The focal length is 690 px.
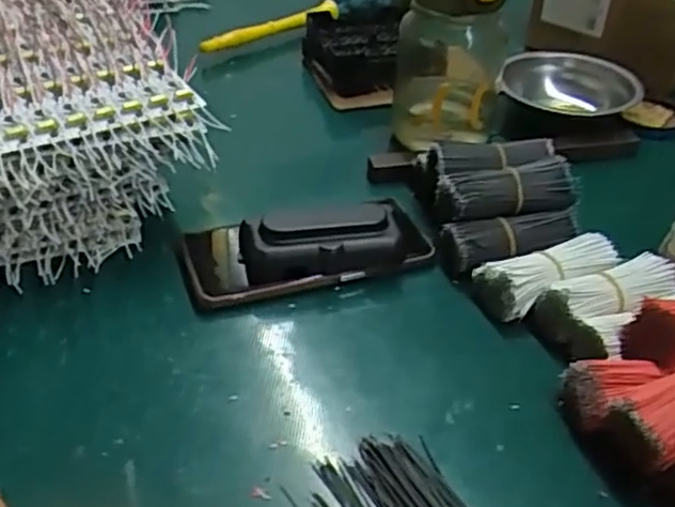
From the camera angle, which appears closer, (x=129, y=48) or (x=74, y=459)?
(x=74, y=459)

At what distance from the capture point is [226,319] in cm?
42.9

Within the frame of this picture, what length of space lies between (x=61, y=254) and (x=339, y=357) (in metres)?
0.200

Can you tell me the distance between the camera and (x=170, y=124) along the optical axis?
450 millimetres

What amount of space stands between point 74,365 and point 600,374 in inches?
11.38

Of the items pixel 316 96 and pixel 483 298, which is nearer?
pixel 483 298

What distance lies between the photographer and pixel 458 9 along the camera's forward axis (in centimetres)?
51.7

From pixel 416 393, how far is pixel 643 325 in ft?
0.419

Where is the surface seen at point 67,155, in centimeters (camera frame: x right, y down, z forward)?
(-16.3, -5.9, 41.9)

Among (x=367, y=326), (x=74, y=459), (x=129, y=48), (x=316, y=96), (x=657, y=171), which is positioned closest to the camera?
(x=74, y=459)

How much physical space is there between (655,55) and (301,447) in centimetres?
53.4

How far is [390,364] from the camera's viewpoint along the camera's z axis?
1.338 ft

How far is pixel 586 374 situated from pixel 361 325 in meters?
0.138

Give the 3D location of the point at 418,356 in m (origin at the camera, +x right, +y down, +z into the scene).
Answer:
(0.048, 0.061, 0.412)

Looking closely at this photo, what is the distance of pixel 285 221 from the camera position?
0.448 meters

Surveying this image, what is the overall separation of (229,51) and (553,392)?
519mm

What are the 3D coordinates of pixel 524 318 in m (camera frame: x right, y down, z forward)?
(0.115, 0.040, 0.426)

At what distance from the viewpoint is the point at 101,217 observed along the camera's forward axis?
0.463 m

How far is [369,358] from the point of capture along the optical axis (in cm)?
41.3

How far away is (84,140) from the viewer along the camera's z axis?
42.5 cm

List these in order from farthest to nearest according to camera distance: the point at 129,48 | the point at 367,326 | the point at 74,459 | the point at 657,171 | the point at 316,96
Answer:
1. the point at 316,96
2. the point at 657,171
3. the point at 129,48
4. the point at 367,326
5. the point at 74,459

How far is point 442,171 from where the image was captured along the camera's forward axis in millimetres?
487

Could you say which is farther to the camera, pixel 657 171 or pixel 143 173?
pixel 657 171
